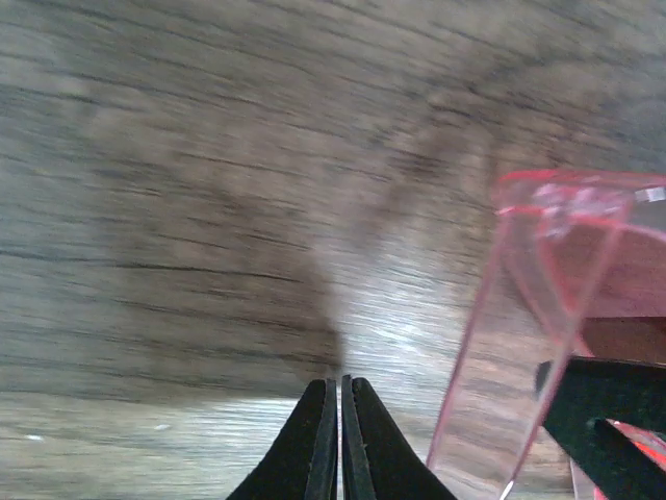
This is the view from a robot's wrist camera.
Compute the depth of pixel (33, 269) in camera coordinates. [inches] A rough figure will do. Approx. 3 in.
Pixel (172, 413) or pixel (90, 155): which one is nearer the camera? Pixel (90, 155).
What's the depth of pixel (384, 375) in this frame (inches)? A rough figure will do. Approx. 4 in.
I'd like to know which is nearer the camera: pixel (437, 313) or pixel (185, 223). Pixel (185, 223).
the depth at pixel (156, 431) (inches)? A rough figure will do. Approx. 4 in.
